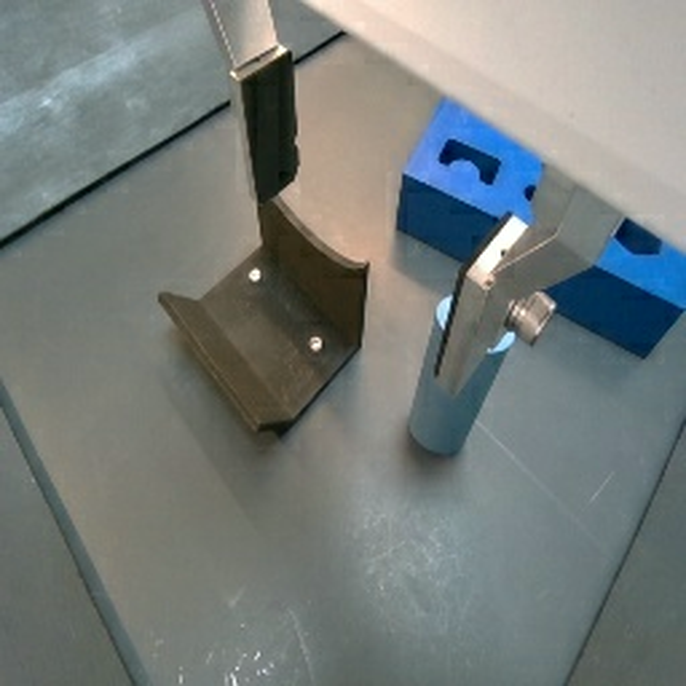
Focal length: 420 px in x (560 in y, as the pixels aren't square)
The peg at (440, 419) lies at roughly 272 millimeters from the camera.
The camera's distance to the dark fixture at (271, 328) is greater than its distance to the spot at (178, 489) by 52 millimeters.
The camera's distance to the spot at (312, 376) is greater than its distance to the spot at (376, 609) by 64 millimeters.
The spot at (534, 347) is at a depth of 343 millimeters.
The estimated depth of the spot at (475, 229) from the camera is 354 millimeters.
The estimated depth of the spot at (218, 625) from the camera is 252 millimeters.
